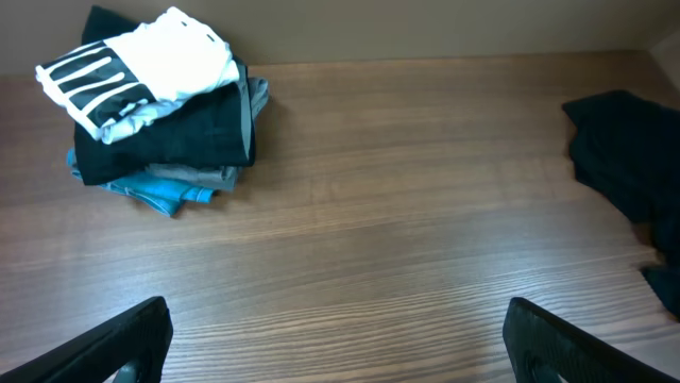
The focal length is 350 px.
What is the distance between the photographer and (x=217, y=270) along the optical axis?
0.536 metres

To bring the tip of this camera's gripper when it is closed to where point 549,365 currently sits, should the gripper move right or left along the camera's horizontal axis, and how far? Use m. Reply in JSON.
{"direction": "right", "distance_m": 0.048}

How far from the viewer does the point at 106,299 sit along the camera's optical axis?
50.0 centimetres

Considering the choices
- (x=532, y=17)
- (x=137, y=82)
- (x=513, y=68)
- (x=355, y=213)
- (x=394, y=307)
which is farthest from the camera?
(x=513, y=68)

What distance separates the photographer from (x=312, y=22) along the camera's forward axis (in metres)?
0.639

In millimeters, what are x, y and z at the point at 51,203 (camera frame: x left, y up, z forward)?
(463, -18, 547)

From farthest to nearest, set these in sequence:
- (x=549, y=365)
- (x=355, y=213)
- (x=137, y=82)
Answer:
(x=355, y=213), (x=137, y=82), (x=549, y=365)

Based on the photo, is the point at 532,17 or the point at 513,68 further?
the point at 513,68

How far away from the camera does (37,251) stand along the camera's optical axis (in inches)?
20.29

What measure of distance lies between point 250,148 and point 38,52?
1.436ft

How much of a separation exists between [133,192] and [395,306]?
45.0 cm

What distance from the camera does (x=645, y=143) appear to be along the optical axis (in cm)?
72.5

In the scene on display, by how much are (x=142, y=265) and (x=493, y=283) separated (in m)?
0.566

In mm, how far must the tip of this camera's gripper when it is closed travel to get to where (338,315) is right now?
462

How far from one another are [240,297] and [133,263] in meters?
0.174

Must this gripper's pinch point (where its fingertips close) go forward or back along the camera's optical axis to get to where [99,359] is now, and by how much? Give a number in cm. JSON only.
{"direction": "back", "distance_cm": 2.7}

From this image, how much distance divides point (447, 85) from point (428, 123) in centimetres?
12.2

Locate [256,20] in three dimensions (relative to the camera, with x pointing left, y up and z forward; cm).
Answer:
(14.9, 30.6, 61.2)

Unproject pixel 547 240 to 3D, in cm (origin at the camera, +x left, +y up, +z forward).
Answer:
(-38.0, -8.8, 62.7)

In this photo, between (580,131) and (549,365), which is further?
(580,131)

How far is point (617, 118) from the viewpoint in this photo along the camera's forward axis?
2.444 ft

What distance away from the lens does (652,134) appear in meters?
0.736

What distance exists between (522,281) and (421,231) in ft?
0.627

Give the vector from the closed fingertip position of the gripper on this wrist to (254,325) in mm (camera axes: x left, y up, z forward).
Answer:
(126, -162, 415)

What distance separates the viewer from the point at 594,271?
2.011 feet

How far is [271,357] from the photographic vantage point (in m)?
0.494

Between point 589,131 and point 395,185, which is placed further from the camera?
point 589,131
